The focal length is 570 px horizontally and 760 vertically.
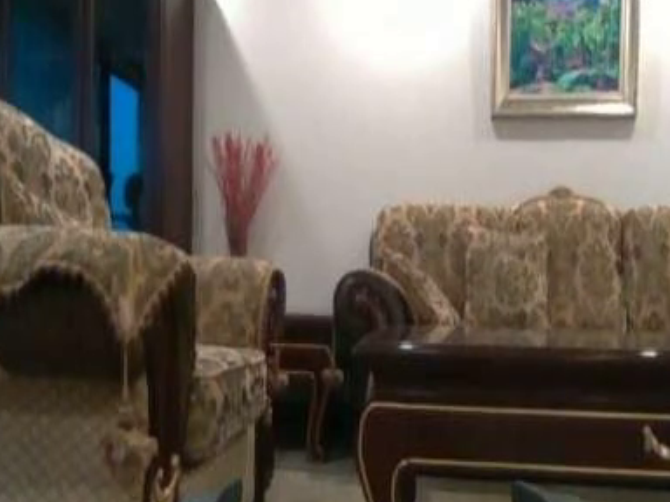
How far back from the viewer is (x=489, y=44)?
3188 mm

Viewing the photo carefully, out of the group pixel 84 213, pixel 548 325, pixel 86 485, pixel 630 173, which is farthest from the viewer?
pixel 630 173

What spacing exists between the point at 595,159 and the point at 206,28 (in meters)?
2.303

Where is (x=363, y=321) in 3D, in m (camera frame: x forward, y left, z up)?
(2.309, -0.121, -0.217)

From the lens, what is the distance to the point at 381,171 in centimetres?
324.0

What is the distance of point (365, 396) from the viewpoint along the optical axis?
120.1cm

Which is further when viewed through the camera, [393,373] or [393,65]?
[393,65]

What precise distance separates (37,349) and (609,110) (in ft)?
9.829

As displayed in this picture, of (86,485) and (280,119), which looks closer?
(86,485)

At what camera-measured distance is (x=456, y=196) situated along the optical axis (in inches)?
125.08

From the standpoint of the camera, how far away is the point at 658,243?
272.1cm

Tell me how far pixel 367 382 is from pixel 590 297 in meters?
1.917

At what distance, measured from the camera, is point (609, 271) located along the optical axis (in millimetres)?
2744

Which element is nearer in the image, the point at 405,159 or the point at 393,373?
the point at 393,373

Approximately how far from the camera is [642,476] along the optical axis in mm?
1109

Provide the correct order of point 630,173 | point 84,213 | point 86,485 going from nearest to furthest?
point 86,485 < point 84,213 < point 630,173

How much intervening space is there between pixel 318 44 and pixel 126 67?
3.497 ft

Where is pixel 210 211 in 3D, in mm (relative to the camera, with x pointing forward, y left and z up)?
(3384, 738, 174)

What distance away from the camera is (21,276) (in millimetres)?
992

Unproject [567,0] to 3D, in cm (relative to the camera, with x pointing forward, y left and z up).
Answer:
(312.1, -128.2, 102.9)

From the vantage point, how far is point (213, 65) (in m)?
3.406

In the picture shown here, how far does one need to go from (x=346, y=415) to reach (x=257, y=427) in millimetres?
691

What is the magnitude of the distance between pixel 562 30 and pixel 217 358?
8.305 feet
